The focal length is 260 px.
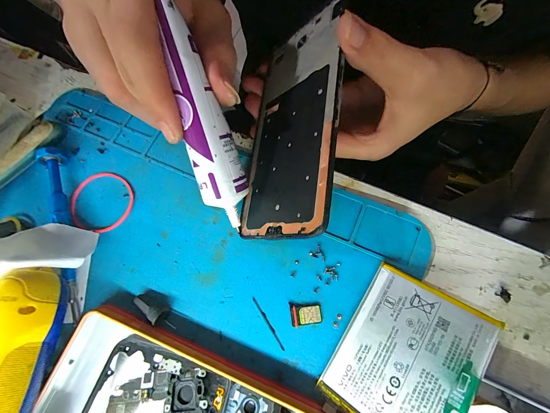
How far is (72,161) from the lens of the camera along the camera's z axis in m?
0.190

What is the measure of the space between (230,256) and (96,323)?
3.30 inches

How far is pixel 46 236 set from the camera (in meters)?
0.162

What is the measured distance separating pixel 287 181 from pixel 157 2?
0.102 metres

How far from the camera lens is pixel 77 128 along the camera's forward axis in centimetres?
19.8

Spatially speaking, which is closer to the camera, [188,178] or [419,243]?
[419,243]

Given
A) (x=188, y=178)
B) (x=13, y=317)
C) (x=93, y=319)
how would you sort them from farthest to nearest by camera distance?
1. (x=188, y=178)
2. (x=93, y=319)
3. (x=13, y=317)

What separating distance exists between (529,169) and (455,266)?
0.820 m

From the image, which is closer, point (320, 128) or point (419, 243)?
point (320, 128)

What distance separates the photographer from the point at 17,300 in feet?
0.417

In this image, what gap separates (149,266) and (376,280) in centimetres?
14.2

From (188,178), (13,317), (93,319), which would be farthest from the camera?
(188,178)

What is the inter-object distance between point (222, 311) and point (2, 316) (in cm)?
10.4

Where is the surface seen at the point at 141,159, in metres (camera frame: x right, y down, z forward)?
(-0.097, -0.034, 0.188)

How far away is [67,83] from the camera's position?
8.43 inches

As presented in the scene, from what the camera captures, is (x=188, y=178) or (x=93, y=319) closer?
(x=93, y=319)

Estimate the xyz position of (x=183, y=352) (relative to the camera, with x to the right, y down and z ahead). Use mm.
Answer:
(-52, 83, 147)

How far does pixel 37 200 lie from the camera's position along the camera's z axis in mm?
185

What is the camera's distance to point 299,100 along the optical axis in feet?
0.523

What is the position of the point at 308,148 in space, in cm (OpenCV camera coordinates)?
(1.8, -3.1, 13.9)

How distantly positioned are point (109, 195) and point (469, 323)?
0.231 metres

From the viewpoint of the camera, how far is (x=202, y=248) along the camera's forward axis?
16.9 cm

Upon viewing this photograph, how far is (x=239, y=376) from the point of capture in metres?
0.144
